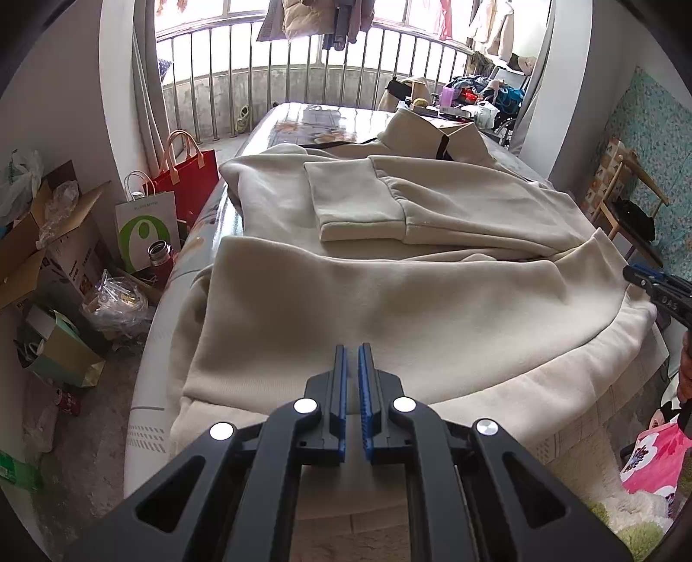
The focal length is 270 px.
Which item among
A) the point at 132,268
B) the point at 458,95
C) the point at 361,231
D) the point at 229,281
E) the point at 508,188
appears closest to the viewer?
the point at 229,281

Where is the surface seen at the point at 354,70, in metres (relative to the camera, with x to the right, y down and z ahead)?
(0.071, -1.789, 1.609)

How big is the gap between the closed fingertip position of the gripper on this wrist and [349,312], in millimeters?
24

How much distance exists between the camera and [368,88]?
1765mm

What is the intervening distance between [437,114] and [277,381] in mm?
1429

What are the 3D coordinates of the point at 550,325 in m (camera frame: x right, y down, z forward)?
(0.136, 0.023, 0.138)

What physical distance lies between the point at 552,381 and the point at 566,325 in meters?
0.06

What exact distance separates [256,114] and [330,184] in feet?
6.91

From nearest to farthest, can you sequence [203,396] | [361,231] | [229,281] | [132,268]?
[203,396] < [229,281] < [361,231] < [132,268]

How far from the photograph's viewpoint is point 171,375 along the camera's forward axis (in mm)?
110

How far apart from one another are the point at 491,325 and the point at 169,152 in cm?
113.9

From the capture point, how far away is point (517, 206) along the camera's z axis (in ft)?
0.81

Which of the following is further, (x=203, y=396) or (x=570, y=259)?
(x=570, y=259)

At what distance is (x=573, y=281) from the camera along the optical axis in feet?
0.58

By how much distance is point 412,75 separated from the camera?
1723mm

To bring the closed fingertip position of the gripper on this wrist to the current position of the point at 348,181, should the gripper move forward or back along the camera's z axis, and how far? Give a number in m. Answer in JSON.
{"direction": "forward", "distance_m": 0.086}

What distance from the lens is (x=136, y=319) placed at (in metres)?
0.55

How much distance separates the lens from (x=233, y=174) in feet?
0.71

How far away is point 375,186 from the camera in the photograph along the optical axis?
0.699 ft

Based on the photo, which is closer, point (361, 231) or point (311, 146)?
point (361, 231)

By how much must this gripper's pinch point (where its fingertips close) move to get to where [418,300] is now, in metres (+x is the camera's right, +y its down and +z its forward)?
(0.040, -0.029, 0.012)

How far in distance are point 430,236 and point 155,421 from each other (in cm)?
21.2

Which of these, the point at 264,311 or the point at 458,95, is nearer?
the point at 264,311

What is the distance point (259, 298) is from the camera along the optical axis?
0.12m

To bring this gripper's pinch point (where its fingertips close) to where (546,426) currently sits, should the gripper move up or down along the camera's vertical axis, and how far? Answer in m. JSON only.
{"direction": "down", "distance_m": 0.031}

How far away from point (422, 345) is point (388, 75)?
8.054 ft

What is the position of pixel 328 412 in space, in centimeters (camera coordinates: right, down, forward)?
(-0.6, 3.9, 8.0)
